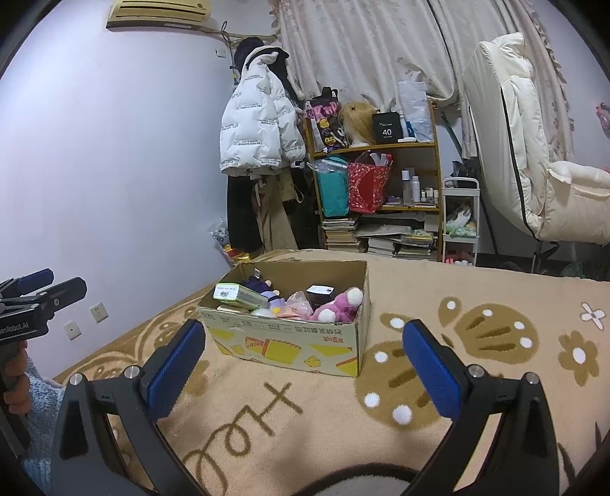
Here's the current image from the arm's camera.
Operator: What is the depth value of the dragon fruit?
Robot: I don't see the dragon fruit anywhere in the frame.
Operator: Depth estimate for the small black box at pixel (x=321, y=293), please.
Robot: Looks like 37.5 centimeters.
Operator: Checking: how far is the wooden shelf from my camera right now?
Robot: I'd estimate 104.2 centimeters.
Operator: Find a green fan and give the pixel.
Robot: I can't find the green fan in this picture.
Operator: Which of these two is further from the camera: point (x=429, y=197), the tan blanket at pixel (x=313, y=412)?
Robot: Point (x=429, y=197), I'd say.
